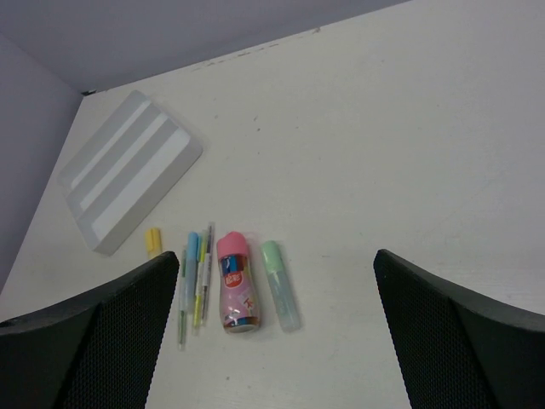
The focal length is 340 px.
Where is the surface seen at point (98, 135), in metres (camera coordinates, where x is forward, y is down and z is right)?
(0.712, -0.158, -0.388)

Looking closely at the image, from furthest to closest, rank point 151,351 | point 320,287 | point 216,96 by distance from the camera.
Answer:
point 216,96 > point 320,287 > point 151,351

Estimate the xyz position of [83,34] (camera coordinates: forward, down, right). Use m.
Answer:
(0.720, -0.382, -0.426)

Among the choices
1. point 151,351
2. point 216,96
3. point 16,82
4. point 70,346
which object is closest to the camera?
point 70,346

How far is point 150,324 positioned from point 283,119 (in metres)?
0.468

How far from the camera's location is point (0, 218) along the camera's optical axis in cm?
73.2

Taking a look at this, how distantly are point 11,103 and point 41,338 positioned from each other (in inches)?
37.06

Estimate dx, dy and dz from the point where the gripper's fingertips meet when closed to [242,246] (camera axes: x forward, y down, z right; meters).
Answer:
(0.295, 0.031, -0.048)

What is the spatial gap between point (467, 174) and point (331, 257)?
0.614 feet

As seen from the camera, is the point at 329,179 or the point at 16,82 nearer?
the point at 329,179

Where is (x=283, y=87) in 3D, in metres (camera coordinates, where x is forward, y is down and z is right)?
(0.573, -0.210, 0.007)

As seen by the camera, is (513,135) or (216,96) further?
(216,96)

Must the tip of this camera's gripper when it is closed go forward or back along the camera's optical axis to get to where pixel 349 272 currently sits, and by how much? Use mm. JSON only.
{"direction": "forward", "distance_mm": 253}

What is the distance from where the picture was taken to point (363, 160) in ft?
1.486

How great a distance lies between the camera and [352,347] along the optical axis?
0.369 m

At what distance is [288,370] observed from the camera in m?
0.388

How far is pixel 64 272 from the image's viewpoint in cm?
62.9

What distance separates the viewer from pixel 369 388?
347 mm

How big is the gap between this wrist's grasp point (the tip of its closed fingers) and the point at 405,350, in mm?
65

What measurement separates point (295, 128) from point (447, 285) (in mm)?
451

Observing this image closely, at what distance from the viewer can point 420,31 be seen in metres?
0.496

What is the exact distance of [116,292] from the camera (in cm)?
9.7

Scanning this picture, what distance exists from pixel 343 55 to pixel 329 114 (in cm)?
11.5

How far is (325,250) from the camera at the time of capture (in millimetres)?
426

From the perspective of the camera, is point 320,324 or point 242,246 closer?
point 320,324

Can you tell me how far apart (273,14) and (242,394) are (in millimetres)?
627

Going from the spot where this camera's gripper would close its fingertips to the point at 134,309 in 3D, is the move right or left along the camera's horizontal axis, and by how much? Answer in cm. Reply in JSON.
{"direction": "left", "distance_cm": 4.5}
